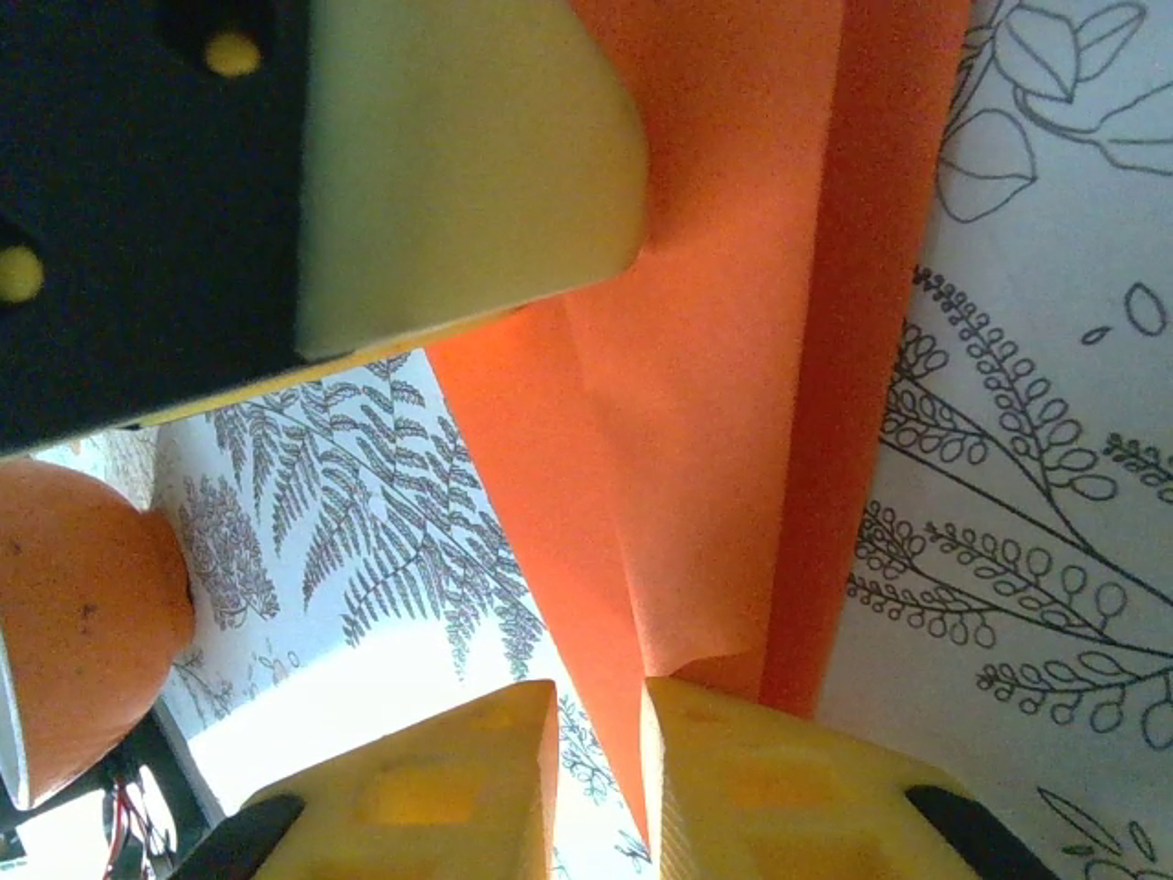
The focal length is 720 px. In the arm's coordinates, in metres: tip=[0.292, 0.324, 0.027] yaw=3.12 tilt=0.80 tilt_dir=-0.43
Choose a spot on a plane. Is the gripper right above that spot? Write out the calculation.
Plane: pixel (715, 365)
Going straight down, the gripper lands at: (651, 682)
Error right in the picture ≈ 0.012 m
Error up in the picture ≈ 0.045 m
Picture right, in the arm's axes = (cos(yaw), sin(yaw)) = (cos(3.12), sin(3.12)) = (-1.000, 0.022)
Picture up, in the arm's axes = (-sin(yaw), cos(yaw)) = (-0.022, -1.000)
Move = error right * picture right + error up * picture up = 0.012 * (-1.000, 0.022) + 0.045 * (-0.022, -1.000) = (-0.013, -0.045) m
Target = tip + move = (0.292, 0.324) + (-0.013, -0.045) = (0.279, 0.279) m
Length of the move = sqrt((-0.013)^2 + (-0.045)^2) = 0.047 m
Lined up (within 0.02 m)? 0.047 >= 0.02, so no
